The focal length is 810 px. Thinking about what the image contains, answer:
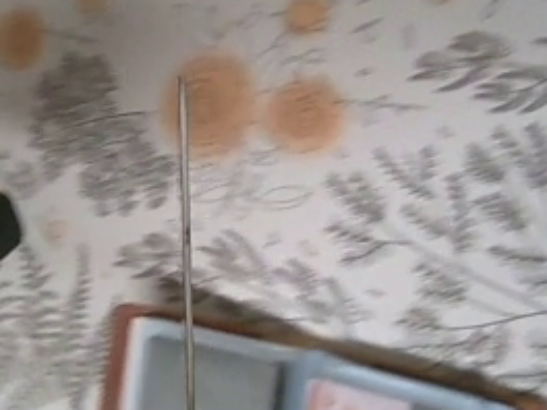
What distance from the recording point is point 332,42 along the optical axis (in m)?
0.297

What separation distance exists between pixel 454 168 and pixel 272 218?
69 mm

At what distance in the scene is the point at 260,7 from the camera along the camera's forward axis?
1.014 feet

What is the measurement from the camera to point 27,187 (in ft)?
1.177

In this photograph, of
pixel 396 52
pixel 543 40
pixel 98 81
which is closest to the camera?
pixel 543 40

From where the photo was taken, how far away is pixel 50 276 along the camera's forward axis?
0.353 m

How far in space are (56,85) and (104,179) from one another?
50mm

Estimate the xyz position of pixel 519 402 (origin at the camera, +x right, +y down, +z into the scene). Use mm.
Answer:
(77, 62, 269)

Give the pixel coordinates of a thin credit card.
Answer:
(185,261)

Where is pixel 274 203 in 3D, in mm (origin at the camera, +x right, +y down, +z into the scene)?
(0, -1, 307)

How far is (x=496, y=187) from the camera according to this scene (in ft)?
0.898

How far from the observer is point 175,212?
32.5cm

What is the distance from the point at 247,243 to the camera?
31.2 cm

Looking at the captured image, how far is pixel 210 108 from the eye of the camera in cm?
31.9

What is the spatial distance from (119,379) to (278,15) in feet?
0.532

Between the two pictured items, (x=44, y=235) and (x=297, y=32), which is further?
(x=44, y=235)

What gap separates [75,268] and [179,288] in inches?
2.10

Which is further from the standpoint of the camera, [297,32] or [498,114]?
[297,32]
